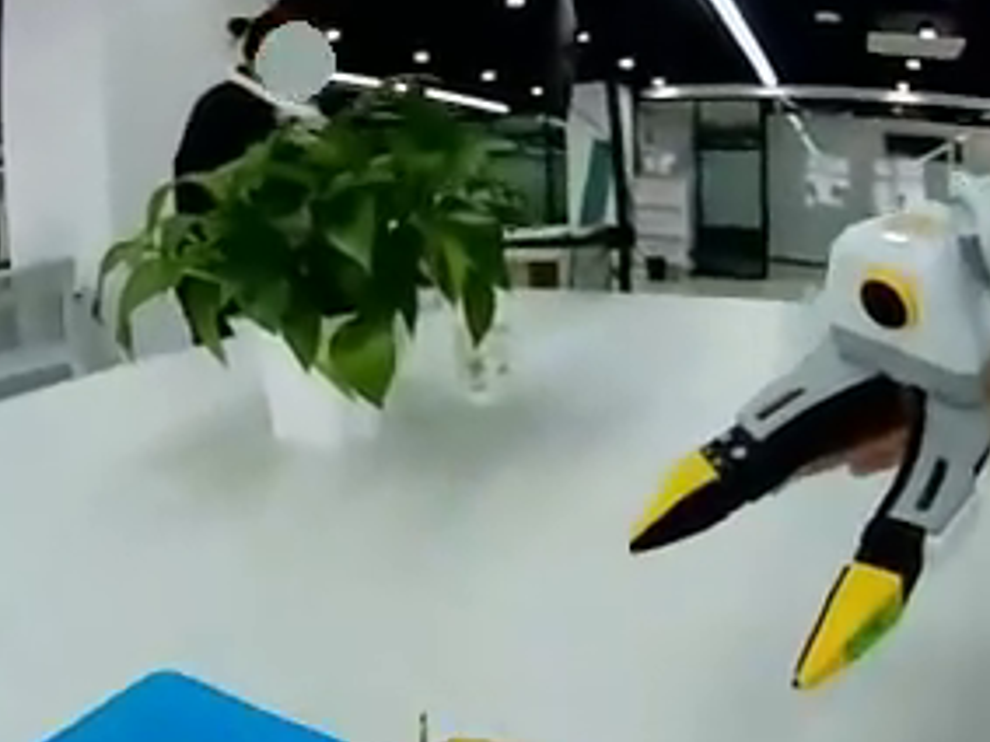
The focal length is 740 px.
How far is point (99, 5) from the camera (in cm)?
269.6
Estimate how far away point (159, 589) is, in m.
0.437
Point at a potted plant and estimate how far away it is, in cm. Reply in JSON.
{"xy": [316, 243], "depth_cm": 58.1}
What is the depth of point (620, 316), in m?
1.399
